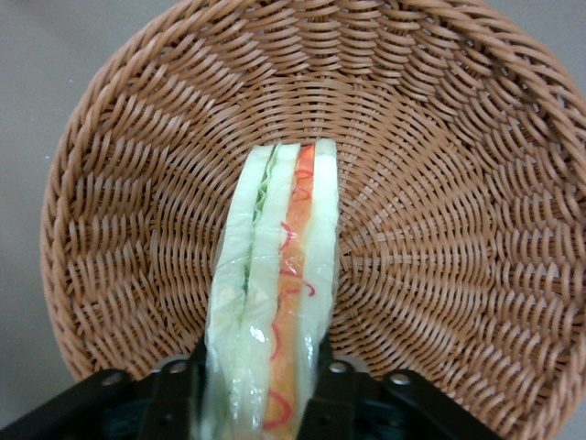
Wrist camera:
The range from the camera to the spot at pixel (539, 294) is 191 mm.
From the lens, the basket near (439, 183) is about 207 mm away.
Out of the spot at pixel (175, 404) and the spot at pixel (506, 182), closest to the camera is the spot at pixel (175, 404).
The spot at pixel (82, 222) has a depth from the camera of 195 mm.
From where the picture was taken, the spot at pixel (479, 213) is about 210 mm away.
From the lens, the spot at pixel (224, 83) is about 201 mm away.
